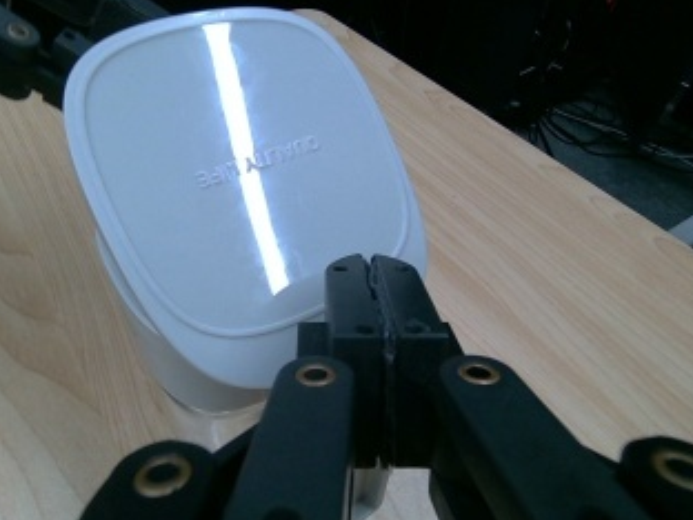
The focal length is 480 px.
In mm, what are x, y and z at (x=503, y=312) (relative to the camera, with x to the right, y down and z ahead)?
(85, 28, 266)

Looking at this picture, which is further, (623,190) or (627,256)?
(623,190)

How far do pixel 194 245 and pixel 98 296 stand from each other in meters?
0.168

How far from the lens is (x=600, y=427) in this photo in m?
0.227

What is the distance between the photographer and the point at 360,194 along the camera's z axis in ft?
0.427

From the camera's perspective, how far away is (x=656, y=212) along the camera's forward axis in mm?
1417

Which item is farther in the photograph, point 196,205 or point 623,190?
point 623,190

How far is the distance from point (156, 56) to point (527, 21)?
1530 millimetres

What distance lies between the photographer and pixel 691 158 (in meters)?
1.563

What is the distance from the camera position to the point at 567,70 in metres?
1.711

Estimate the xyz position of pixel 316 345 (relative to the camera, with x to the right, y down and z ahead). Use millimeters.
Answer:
(-5, 15, 85)

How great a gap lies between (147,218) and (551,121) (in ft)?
5.900

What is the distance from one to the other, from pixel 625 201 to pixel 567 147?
263mm

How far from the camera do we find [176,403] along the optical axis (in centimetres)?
21.0

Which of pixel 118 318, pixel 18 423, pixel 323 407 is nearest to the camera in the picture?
pixel 323 407

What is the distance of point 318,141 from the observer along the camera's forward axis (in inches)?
5.20

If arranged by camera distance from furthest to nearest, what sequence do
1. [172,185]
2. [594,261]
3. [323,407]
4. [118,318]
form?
[594,261], [118,318], [172,185], [323,407]

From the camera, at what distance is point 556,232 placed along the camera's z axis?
1.034 ft

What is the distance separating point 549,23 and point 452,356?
1.741m

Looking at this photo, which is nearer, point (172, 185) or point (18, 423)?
point (172, 185)

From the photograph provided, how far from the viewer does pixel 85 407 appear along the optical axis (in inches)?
8.01

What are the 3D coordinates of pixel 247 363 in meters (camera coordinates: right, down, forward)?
(-0.021, 0.021, 0.100)

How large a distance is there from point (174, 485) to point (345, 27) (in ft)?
1.693
